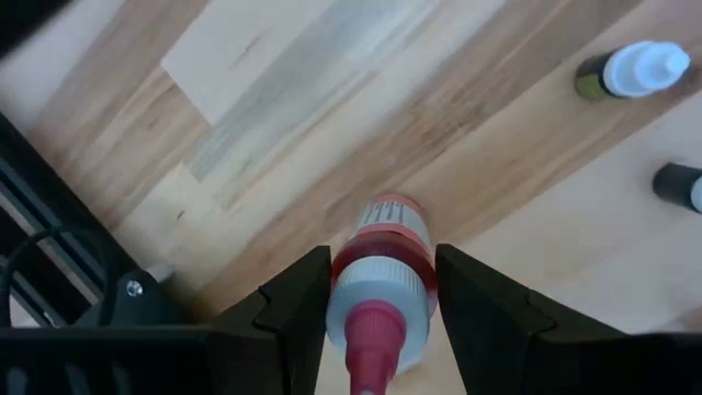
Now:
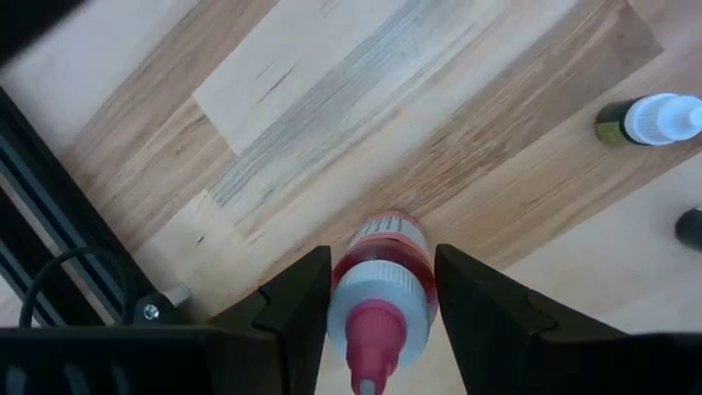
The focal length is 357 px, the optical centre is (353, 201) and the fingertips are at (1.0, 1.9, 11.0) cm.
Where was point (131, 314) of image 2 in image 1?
[113, 291]
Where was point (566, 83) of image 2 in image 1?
[545, 38]
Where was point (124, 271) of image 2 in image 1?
[103, 248]
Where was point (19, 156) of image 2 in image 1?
out of view
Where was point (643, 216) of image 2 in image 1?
[622, 172]
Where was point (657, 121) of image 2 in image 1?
[635, 71]
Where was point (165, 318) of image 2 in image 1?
[149, 294]
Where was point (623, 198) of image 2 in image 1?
[603, 153]
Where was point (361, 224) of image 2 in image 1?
[342, 192]
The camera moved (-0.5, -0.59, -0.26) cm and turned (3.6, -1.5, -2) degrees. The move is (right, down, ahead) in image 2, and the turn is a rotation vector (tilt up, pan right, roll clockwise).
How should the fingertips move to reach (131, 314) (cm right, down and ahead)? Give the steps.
In image 1: (113, 291)
Lens distortion: small
Corrected for the turn = (113, 291) rotated by (-3.6, 1.5, 2) degrees = (119, 305)
Parallax in x = 119 - 131 = -12 px
Pixels from centre = 119 - 353 = -234 px
Depth = (focal length * move right - pixels from centre * move ahead) / parallax = (357 * (-0.5) - (-234) * (-0.26)) / (-12) = (-178.5 - 60.84) / (-12) = -239.34 / (-12) = 19.9 cm
Right of the camera ~ -12.6 cm
Down from the camera ~ 6.4 cm
From the fingertips = (right, down, depth) - fingertips = (-12.6, 6.4, 19.9) - (1.0, 1.9, 11.0) = (-13.6, 4.5, 8.9) cm
Between the fingers? no
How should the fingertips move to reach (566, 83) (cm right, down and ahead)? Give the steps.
In image 1: (545, 38)
Lens distortion: small, but the shift is too small to rely on once the turn is undone
Estimated depth ~ 15.6 cm
Right of the camera = (x - centre x) * depth / focal length = (566 - 353) * 15.6 / 357 = 9.3 cm
Down from the camera = (y - centre y) * depth / focal length = (83 - 201) * 15.6 / 357 = -5.2 cm
From the fingertips = (right, down, depth) - fingertips = (9.3, -5.2, 15.6) - (1.0, 1.9, 11.0) = (8.3, -7.1, 4.6) cm
Between the fingers? no
